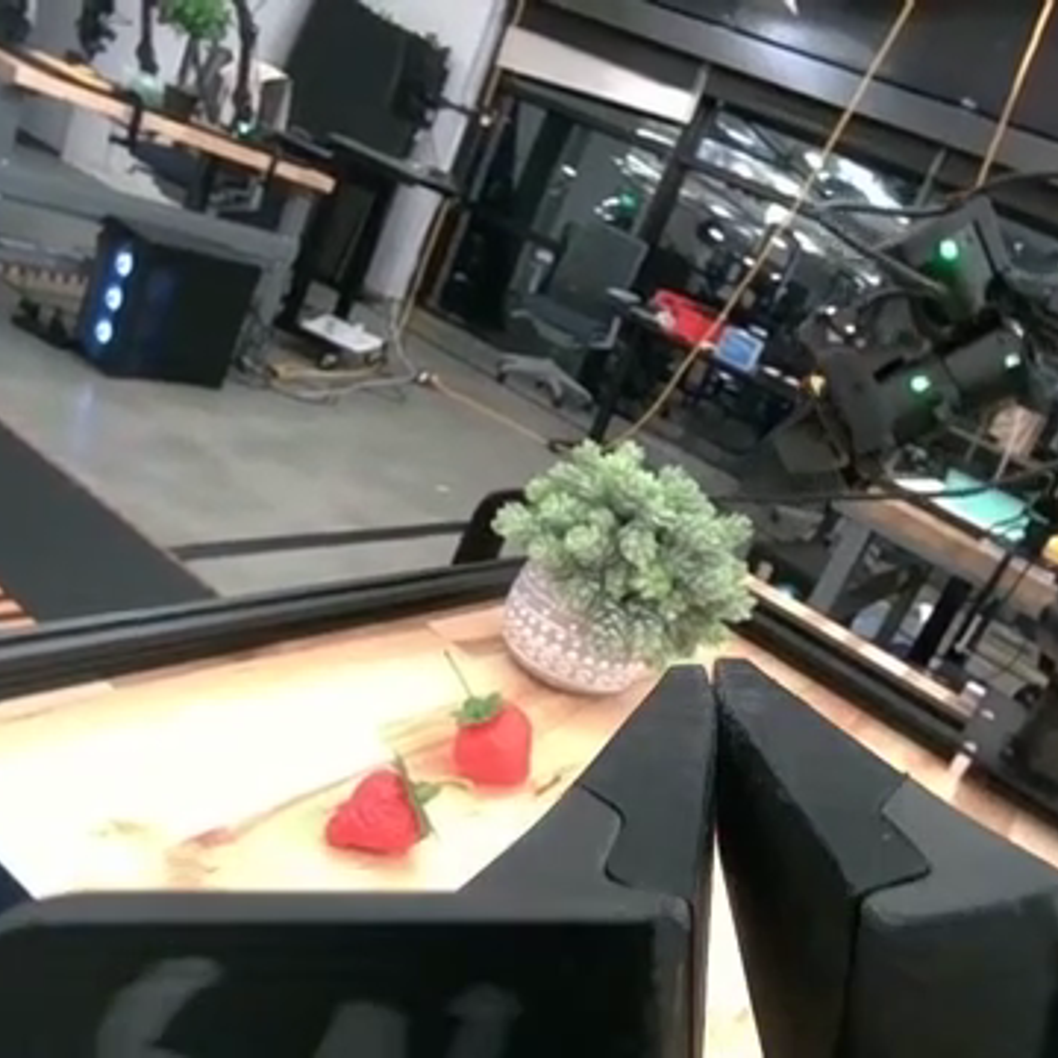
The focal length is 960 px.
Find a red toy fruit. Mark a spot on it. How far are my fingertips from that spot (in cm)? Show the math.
Where the fingertips would meet: pixel (706, 705), depth ~ 11.0 cm
Red toy fruit: pixel (495, 724), depth ~ 44.2 cm
Ahead = object depth - fingertip depth = 44.2 - 11.0 = 33.2 cm
Right of the fingertips ~ -6.7 cm
Down from the fingertips ~ 6.7 cm
Straight-line distance = sqrt(ahead**2 + right**2 + down**2) = sqrt(33.2**2 + (-6.7)**2 + 6.7**2) = 34.5 cm
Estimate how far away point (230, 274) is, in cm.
317.4
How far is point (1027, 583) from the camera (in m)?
1.96
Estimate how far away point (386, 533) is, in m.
2.82
